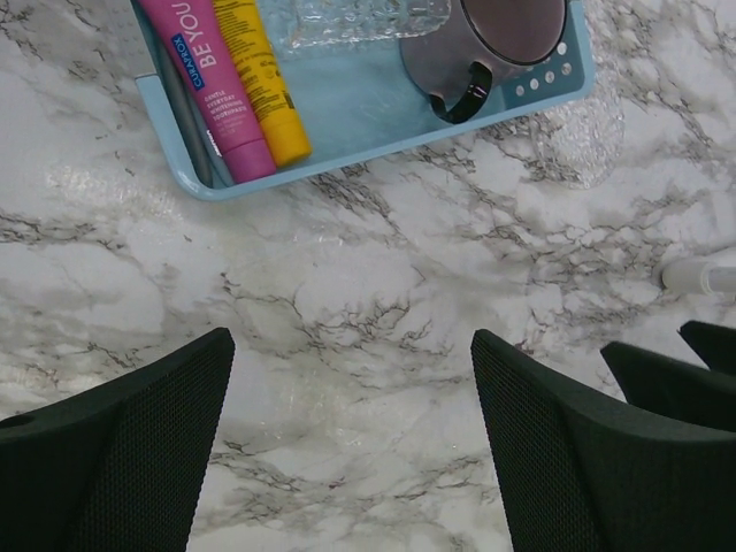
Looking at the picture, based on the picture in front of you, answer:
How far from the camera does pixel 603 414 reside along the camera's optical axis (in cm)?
7.8

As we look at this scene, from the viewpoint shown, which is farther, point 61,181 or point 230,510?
point 230,510

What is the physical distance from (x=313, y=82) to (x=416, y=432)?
0.948 ft

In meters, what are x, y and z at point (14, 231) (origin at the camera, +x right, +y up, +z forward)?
(-0.213, 0.030, 0.265)

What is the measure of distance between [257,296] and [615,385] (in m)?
0.382

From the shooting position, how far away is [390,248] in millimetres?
360

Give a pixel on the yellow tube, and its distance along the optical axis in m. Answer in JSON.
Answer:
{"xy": [267, 81], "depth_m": 0.287}

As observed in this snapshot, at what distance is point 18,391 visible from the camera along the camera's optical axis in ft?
0.887

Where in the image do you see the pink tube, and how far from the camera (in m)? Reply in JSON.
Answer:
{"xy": [208, 81], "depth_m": 0.266}

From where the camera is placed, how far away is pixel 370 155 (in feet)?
0.852

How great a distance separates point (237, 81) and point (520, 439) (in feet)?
0.862

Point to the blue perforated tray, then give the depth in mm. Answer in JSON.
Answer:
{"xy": [378, 150], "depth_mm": 262}

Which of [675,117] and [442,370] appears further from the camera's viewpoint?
[675,117]

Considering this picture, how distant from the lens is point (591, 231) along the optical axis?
1.453 ft

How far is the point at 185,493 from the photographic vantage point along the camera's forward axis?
0.114 meters

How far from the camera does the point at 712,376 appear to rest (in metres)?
0.221

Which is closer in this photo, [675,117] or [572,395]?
[572,395]

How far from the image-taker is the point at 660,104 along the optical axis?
472 mm

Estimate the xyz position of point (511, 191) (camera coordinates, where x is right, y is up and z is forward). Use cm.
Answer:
(12.5, 8.1, 40.3)

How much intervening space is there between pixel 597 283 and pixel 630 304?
0.055 metres

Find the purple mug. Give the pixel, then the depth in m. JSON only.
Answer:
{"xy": [495, 47], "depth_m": 0.280}
